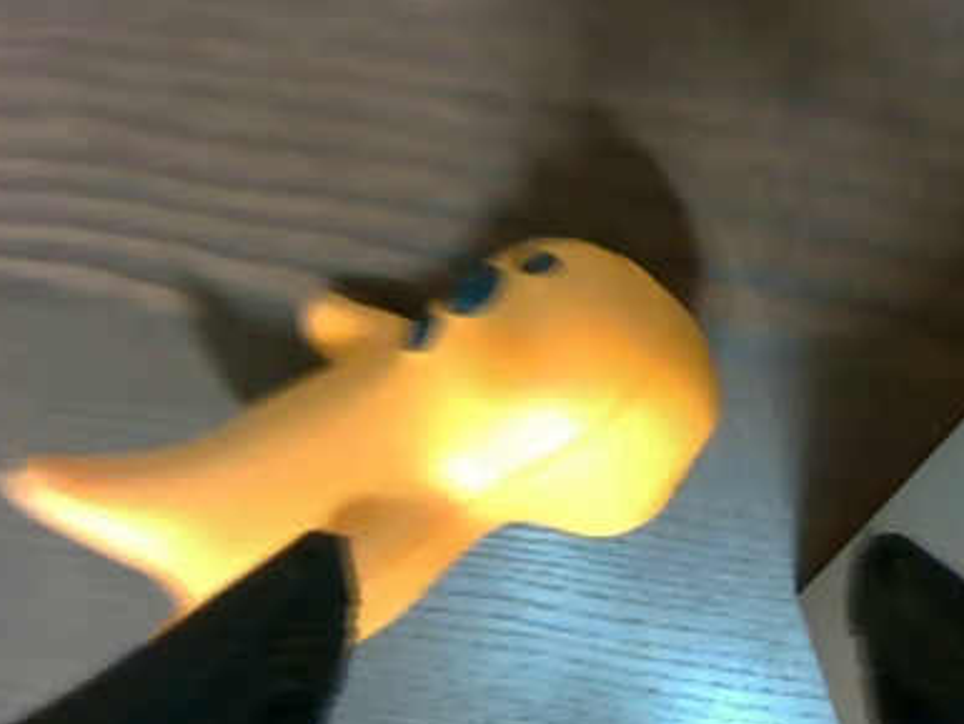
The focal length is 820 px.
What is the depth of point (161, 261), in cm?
23.1
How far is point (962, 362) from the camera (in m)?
0.21
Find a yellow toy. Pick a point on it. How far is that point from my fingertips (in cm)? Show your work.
Where the fingertips would meet: at (586, 577), depth ~ 9.5 cm
Yellow toy: at (514, 409), depth ~ 16.3 cm
Ahead = object depth - fingertip depth = 16.3 - 9.5 = 6.8 cm
Right of the fingertips ~ -1.5 cm
Down from the fingertips ~ -1.0 cm
Distance = sqrt(ahead**2 + right**2 + down**2) = sqrt(6.8**2 + (-1.5)**2 + (-1.0)**2) = 7.0 cm
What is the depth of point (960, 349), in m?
0.21
